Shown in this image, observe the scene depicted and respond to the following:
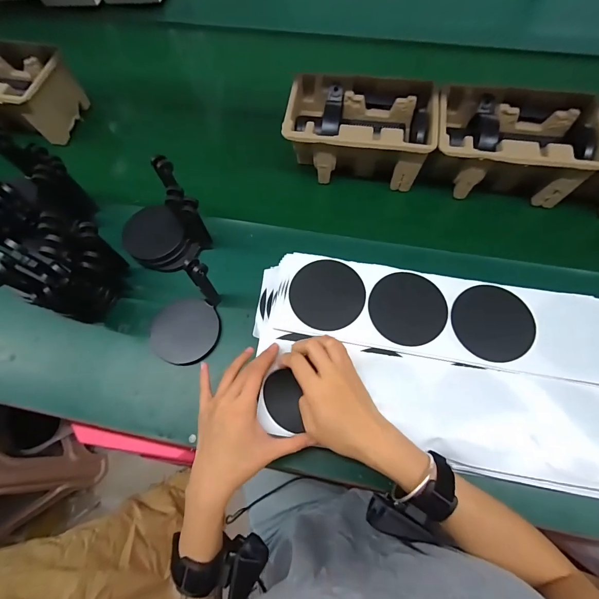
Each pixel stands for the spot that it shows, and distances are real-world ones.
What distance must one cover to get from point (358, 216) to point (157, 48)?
0.76 metres

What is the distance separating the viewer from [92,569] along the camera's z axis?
2.294 feet

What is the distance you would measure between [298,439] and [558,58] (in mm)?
1210

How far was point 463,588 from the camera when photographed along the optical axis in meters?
0.24

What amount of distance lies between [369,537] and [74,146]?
0.82 meters

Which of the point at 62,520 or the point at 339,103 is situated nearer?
the point at 339,103

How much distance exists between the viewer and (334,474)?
0.43 meters

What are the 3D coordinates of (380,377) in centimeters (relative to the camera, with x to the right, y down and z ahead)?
(9.6, 9.3, 40.5)

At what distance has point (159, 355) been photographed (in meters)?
0.49

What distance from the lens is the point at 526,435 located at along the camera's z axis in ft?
1.20

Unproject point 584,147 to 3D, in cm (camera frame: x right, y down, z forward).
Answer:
(39.7, -21.1, 47.2)

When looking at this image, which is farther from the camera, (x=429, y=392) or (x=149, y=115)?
(x=149, y=115)

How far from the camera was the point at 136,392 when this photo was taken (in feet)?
1.57

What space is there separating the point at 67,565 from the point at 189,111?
114.4 cm

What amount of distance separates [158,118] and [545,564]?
1.22m

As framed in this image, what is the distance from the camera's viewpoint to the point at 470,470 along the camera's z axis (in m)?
0.37

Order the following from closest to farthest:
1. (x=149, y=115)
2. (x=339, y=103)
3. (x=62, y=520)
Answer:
(x=339, y=103) → (x=149, y=115) → (x=62, y=520)

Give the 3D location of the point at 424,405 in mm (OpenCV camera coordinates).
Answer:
(144, 123, 393)

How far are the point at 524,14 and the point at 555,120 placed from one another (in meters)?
0.69

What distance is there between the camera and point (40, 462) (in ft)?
3.00

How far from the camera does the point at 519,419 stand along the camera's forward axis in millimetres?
372

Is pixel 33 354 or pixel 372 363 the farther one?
pixel 33 354

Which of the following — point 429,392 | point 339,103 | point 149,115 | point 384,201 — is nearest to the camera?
point 429,392
